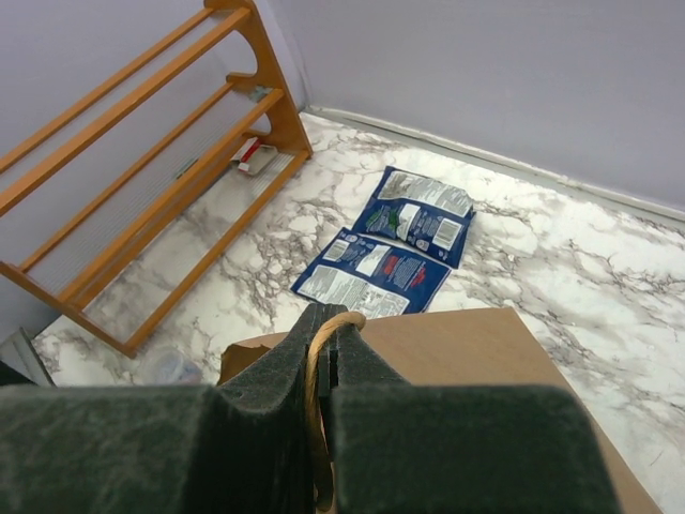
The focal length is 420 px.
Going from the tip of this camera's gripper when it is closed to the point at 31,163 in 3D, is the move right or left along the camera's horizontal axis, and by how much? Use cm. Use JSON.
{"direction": "left", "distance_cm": 38.0}

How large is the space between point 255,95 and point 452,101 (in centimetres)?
34.2

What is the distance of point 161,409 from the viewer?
0.03 metres

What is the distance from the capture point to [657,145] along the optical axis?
1.725 feet

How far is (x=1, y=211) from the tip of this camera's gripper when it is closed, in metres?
0.47

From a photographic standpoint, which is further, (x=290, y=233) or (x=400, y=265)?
(x=290, y=233)

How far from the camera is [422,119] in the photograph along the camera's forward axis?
2.567ft

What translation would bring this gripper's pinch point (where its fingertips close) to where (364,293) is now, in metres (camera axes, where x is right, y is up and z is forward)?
(0.035, -0.032, 0.456)

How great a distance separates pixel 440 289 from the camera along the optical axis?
57.8 centimetres

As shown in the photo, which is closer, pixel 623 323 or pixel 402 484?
pixel 402 484

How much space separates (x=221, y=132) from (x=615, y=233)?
0.68m

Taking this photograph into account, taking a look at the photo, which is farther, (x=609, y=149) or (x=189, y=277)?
(x=189, y=277)

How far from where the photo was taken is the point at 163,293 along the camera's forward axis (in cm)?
71.3

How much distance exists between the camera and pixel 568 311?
0.51 meters

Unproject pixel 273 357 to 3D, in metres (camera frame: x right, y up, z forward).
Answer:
(-0.016, -0.022, 0.095)

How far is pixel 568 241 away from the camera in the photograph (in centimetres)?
57.3

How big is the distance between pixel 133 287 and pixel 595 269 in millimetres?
727

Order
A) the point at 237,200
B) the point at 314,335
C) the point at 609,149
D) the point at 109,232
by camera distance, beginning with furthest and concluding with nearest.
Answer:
the point at 237,200
the point at 109,232
the point at 609,149
the point at 314,335

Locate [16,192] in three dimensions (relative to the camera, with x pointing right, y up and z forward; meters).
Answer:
(-0.355, 0.072, 0.451)

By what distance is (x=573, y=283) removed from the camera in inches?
20.99

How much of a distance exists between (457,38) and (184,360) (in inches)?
23.73

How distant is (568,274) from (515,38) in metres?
0.32

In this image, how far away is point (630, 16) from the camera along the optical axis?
0.45 m

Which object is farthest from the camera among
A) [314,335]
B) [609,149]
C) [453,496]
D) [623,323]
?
[609,149]

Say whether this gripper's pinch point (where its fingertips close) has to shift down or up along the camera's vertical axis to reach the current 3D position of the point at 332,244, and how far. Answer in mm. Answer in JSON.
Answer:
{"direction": "up", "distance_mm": 41}

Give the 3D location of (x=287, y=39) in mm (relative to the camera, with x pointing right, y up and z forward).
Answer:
(-120, 462, 881)

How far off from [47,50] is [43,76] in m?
0.04
